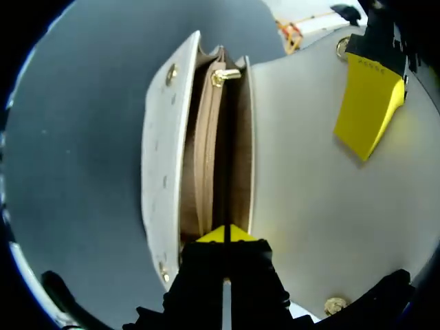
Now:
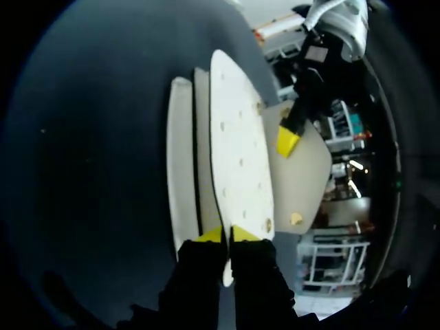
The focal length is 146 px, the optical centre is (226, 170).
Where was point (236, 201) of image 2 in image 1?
[150, 199]
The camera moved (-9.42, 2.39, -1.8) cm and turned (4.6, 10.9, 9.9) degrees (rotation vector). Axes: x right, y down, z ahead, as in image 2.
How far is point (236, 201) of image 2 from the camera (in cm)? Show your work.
In image 1: (150, 199)
Lens distortion: too large to triangulate
Depth ≈ 12.0 cm
